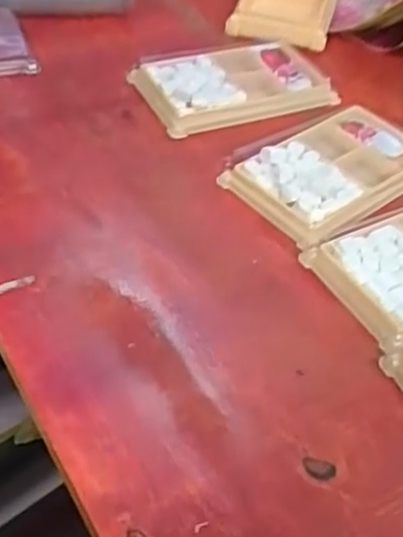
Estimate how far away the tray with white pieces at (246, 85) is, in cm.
50.8
